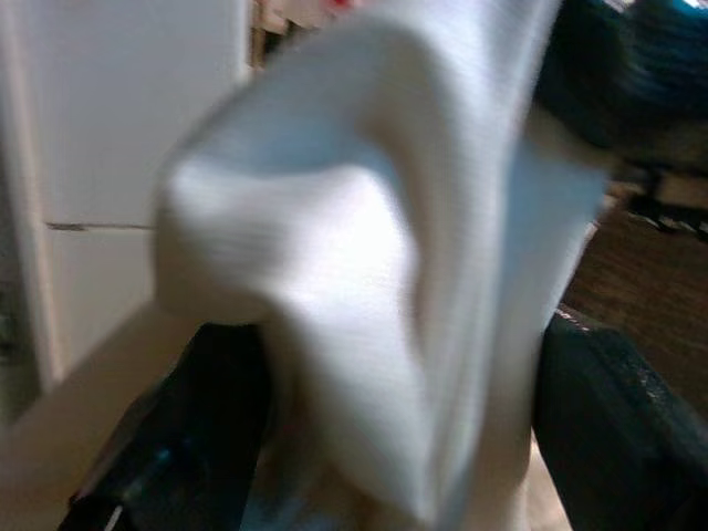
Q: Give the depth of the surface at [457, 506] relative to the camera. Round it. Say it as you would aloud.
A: three inches
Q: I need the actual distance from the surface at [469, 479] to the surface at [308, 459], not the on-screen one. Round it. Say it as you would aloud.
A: one inch
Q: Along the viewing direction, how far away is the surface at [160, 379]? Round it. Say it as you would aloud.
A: three inches
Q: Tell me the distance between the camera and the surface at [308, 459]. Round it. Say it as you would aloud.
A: three inches
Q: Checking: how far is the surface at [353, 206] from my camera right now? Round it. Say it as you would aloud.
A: two inches
